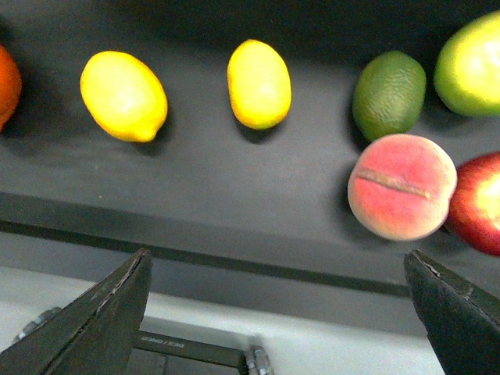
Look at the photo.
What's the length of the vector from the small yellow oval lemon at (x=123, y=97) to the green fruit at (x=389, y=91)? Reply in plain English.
Straight-line distance, the small yellow oval lemon at (x=123, y=97) to the green fruit at (x=389, y=91): 21.5 centimetres.

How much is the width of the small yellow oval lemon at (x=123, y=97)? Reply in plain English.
The real width of the small yellow oval lemon at (x=123, y=97) is roughly 7.8 centimetres.

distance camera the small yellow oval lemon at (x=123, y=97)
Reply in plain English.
The small yellow oval lemon at (x=123, y=97) has a depth from the camera of 25.2 centimetres.

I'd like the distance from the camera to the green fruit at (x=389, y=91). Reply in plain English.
From where the picture was taken, the green fruit at (x=389, y=91) is about 24.9 centimetres away.

